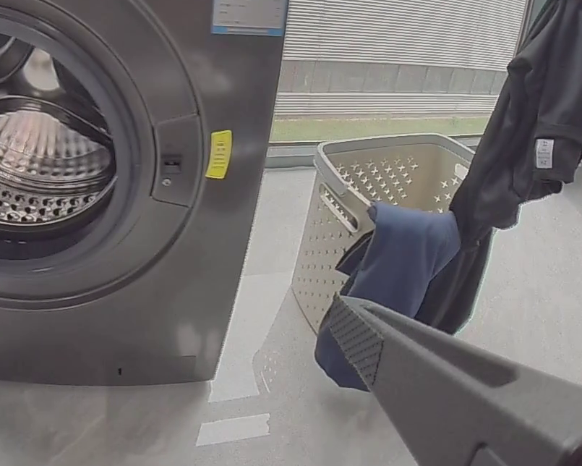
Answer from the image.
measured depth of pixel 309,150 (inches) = 53.0
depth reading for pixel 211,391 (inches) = 26.7
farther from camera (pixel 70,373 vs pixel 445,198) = pixel 445,198
